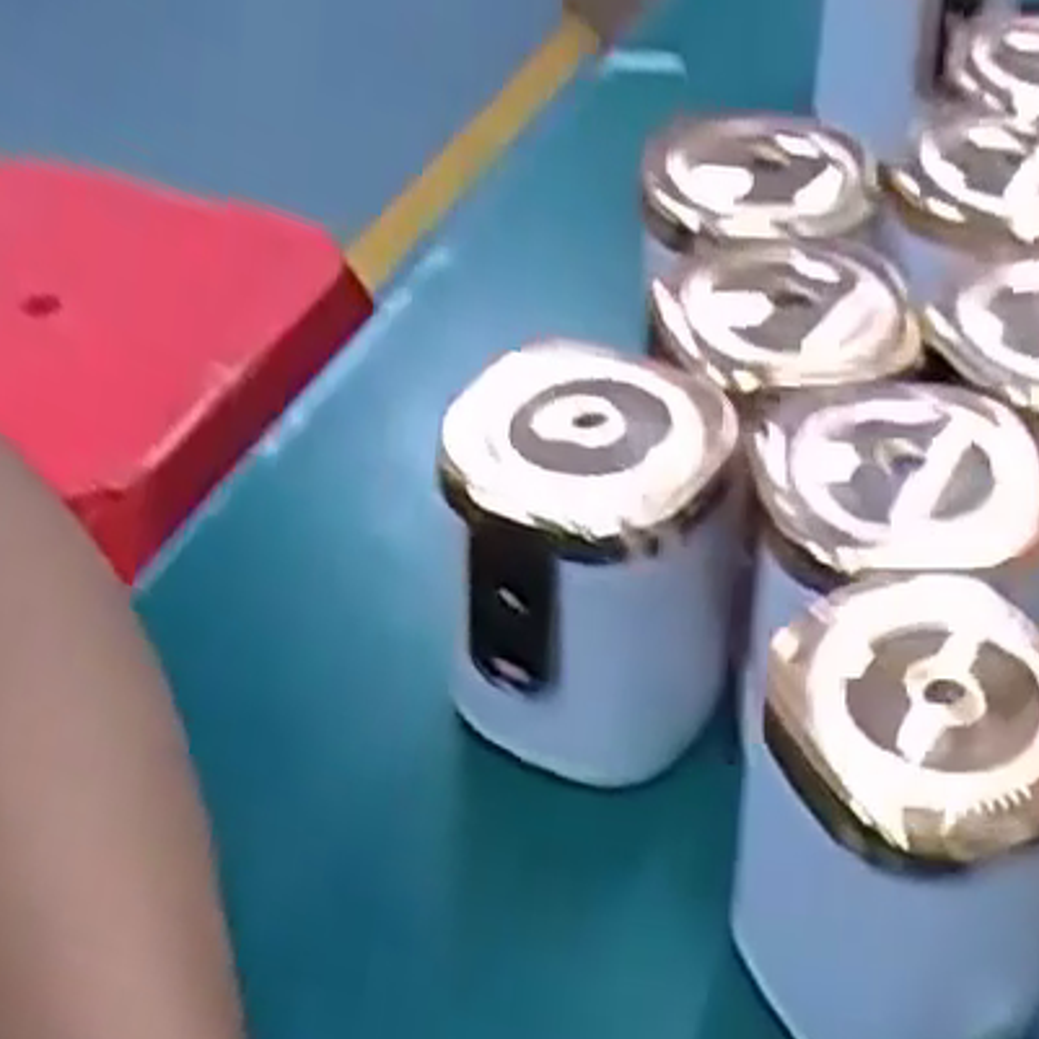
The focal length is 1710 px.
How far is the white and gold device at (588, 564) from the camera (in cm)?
35.9
